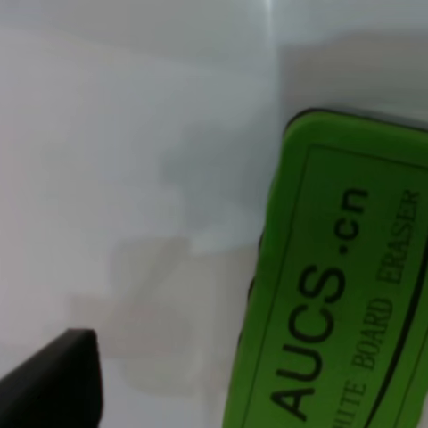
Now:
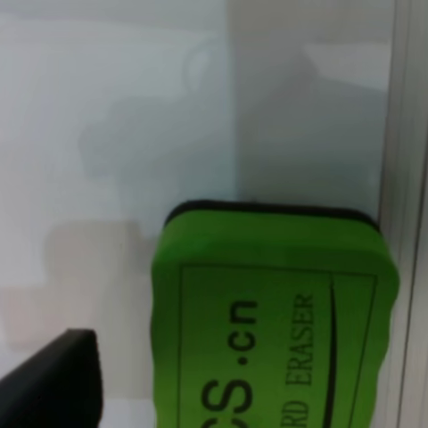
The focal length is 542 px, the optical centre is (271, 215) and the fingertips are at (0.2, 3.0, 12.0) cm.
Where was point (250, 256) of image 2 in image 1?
[370, 146]
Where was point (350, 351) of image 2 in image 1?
out of view
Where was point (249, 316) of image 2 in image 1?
[358, 204]
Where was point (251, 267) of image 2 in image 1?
[369, 156]
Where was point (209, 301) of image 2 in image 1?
[327, 185]
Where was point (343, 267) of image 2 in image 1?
out of view
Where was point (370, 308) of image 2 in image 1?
out of view
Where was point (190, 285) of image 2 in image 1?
[313, 166]
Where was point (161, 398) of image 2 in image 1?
[262, 275]
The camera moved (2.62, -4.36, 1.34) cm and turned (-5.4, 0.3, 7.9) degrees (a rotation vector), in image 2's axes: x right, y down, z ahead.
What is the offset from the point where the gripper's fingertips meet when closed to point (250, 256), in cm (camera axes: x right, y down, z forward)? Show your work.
In image 1: (370, 146)
Lens distortion: small
Corrected for the turn = (370, 146) rotated by (5.4, -0.3, -7.9) degrees = (355, 80)
Disparity in y = 80 - 256 = -176 px
Pixels from centre = 80 - 215 = -135 px
Depth = (focal length * move down - pixels from centre * move ahead) / disparity = (542 * (-4.36) - (-135) * 1.34) / (-176) = (-2363.12 - (-180.9)) / (-176) = -2182.22 / (-176) = 12.4 cm
Right of the camera = (x - centre x) * depth / focal length = (250 - 271) * 12.4 / 542 = -0.5 cm
Down from the camera = (y - centre y) * depth / focal length = (256 - 215) * 12.4 / 542 = 0.9 cm
Offset = (right, down, depth) - fingertips = (-0.5, 0.9, 12.4) - (0.2, 3.0, 12.0) = (-0.7, -2.1, 0.4) cm
Between the fingers? maybe
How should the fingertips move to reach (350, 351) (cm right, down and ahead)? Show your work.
In image 1: out of view, so can't triangulate
Estimated depth ~ 13.6 cm
Right of the camera = (x - centre x) * depth / focal length = (350 - 271) * 13.6 / 542 = 2.0 cm
Down from the camera = (y - centre y) * depth / focal length = (351 - 215) * 13.6 / 542 = 3.4 cm
Offset = (right, down, depth) - fingertips = (2.0, 3.4, 13.6) - (0.2, 3.0, 12.0) = (1.8, 0.4, 1.6) cm
Between the fingers? maybe
